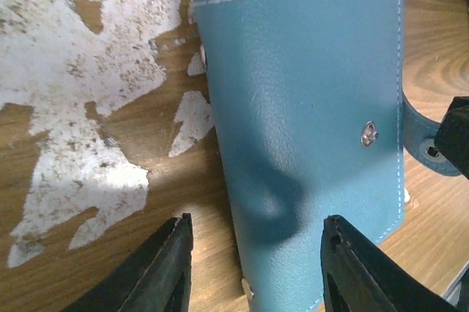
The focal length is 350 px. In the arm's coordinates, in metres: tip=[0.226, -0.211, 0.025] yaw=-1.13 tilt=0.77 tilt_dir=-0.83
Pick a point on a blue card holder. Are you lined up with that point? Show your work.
Blue card holder: at (315, 119)
Spot straight below the gripper: (245, 232)
Error right in the image: about 0.021 m
Error up in the image: about 0.030 m
Image right, in the arm's axes = (cos(yaw), sin(yaw)) = (cos(-1.13), sin(-1.13)) = (0.427, -0.904)
Image up, in the arm's axes = (-sin(yaw), cos(yaw)) = (0.904, 0.427)
Move = error right * image right + error up * image up = 0.021 * (0.427, -0.904) + 0.030 * (0.904, 0.427) = (0.036, -0.006) m
Goal = tip + move = (0.226, -0.211) + (0.036, -0.006) = (0.262, -0.217) m
Distance to move = sqrt(0.036^2 + (-0.006)^2) = 0.036 m
Lined up (within 0.02 m)? 0.036 >= 0.02, so no
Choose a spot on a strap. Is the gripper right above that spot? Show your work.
Strap: at (420, 129)
Spot straight below the gripper: (245, 232)
Error right in the image: about 0.064 m
Error up in the image: about 0.021 m
Image right, in the arm's axes = (cos(yaw), sin(yaw)) = (cos(-1.13), sin(-1.13)) = (0.427, -0.904)
Image up, in the arm's axes = (-sin(yaw), cos(yaw)) = (0.904, 0.427)
Move = error right * image right + error up * image up = 0.064 * (0.427, -0.904) + 0.021 * (0.904, 0.427) = (0.046, -0.049) m
Goal = tip + move = (0.226, -0.211) + (0.046, -0.049) = (0.272, -0.260) m
Distance to move = sqrt(0.046^2 + (-0.049)^2) = 0.067 m
Lined up (within 0.02 m)? 0.067 >= 0.02, so no
